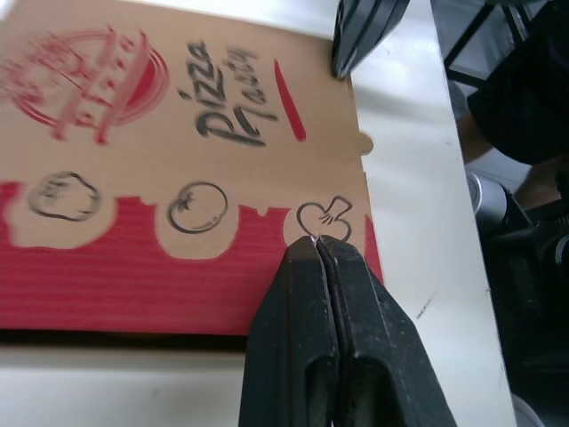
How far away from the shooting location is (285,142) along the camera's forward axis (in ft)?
0.444

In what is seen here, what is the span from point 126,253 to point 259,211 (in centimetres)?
4.1

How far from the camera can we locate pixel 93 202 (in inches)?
4.02

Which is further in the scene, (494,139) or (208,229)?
(494,139)

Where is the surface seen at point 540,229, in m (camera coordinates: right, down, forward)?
(0.251, 0.017, 0.343)

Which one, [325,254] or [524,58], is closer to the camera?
[325,254]

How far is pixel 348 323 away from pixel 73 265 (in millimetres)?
81

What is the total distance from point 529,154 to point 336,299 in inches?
40.17

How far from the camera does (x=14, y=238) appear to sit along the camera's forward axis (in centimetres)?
10.1

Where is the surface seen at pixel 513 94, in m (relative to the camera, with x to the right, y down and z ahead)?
(0.552, -0.284, 0.849)

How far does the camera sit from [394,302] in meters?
0.070

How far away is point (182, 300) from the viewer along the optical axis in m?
0.098

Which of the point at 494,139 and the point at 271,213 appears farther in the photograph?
the point at 494,139

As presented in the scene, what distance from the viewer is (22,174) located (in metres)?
0.110

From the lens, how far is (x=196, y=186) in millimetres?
117

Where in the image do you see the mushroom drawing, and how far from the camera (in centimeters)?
(324,216), 12.1 centimeters

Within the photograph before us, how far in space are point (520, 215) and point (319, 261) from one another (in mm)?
413

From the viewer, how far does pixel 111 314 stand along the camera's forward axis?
0.095 m
